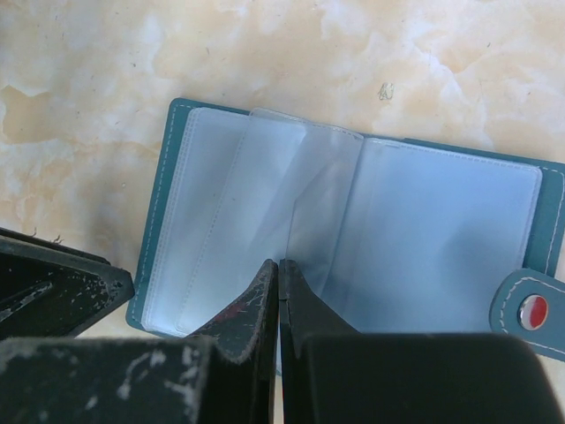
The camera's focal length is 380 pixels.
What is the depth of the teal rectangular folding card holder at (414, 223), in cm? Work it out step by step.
True size ~ 16.3 cm
Opposite edges: (149, 214), (555, 266)
Size in pixels = sqrt((555 - 149)**2 + (266 - 214)**2) = 409 px
Distance = focal length * true size / size in pixels = 380 * 16.3 / 409 = 15.1 cm
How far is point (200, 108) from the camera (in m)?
0.17
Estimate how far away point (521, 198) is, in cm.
13.6
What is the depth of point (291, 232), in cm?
15.4
